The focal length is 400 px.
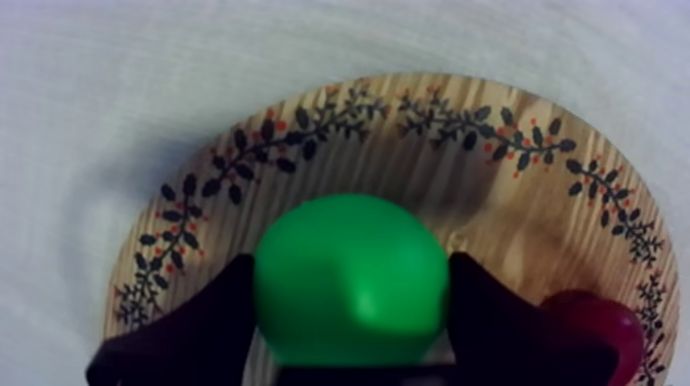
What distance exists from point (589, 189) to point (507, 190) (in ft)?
0.146

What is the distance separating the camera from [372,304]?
4.28 inches

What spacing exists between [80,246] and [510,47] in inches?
9.02

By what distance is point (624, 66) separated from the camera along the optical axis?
162 millimetres

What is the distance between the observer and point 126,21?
15.6 centimetres

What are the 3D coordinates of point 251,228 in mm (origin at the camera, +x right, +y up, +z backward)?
(-38, -14, -160)

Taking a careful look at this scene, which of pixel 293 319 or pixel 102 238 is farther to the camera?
pixel 102 238

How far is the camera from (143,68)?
159 millimetres

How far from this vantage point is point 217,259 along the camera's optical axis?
16.0 centimetres

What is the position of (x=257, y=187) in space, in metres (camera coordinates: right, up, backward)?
(-0.035, 0.003, -0.158)

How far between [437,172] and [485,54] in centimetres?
5.9

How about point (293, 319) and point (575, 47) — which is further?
point (575, 47)

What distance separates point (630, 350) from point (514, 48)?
0.487ft

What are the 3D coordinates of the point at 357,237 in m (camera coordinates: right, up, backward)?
(0.004, -0.012, -0.115)

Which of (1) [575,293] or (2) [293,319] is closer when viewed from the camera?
(2) [293,319]

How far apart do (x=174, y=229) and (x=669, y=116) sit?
263mm

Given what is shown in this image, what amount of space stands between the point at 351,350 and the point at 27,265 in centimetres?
18.8

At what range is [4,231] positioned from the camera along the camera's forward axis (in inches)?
6.45

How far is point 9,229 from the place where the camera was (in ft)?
0.538

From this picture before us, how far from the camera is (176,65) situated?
16.0 cm

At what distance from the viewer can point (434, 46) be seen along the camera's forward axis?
0.528ft
